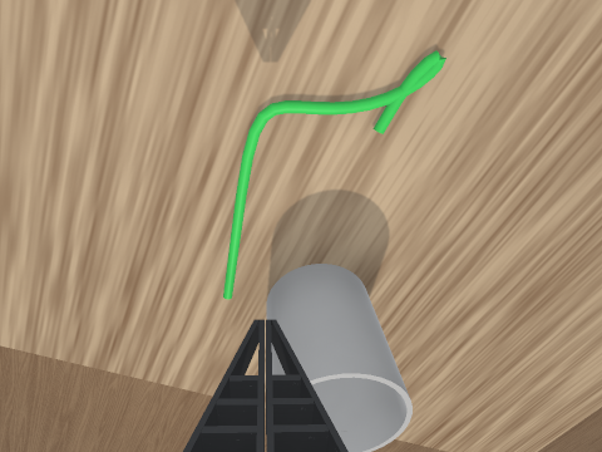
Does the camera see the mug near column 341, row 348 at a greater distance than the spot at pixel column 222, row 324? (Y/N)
N
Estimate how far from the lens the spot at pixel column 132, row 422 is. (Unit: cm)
around 172.7cm
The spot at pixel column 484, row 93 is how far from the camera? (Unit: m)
around 0.199m
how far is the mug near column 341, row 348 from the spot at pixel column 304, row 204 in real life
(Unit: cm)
around 8.8cm
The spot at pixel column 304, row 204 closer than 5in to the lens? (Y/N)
N
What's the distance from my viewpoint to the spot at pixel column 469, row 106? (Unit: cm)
around 20.1cm
